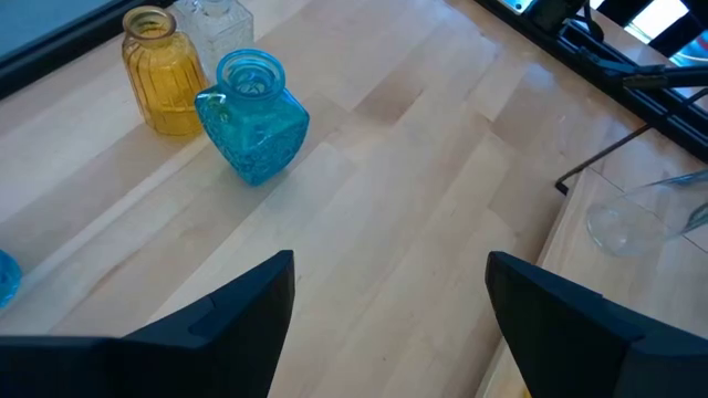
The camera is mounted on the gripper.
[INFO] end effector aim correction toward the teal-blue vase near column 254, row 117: Left 86 mm / up 24 mm
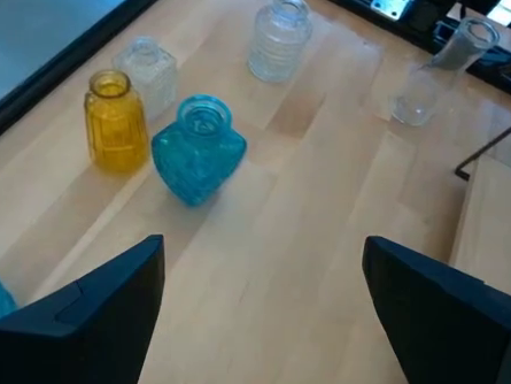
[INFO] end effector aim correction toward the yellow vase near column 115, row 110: Left 117 mm / up 3 mm
